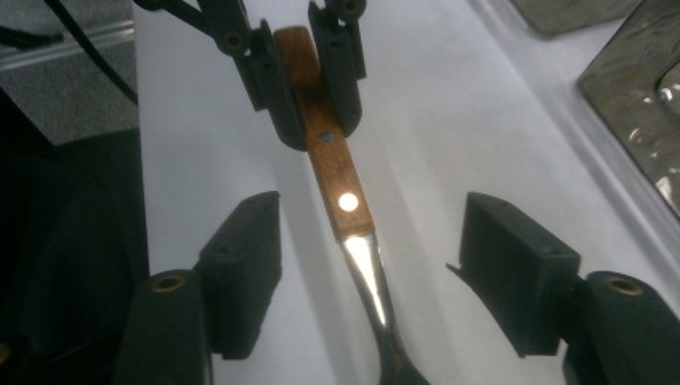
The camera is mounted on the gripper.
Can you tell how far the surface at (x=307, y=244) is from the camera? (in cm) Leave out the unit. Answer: 16.1
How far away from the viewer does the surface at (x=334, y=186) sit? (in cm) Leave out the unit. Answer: 11.5
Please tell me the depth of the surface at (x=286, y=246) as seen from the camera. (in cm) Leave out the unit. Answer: 16.1
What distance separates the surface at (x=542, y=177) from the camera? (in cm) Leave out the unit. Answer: 17.5
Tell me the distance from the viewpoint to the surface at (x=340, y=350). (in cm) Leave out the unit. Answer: 14.3
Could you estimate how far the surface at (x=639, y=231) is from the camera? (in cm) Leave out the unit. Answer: 16.3
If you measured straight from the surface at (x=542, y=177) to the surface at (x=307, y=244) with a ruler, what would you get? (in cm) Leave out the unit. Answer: 12.3
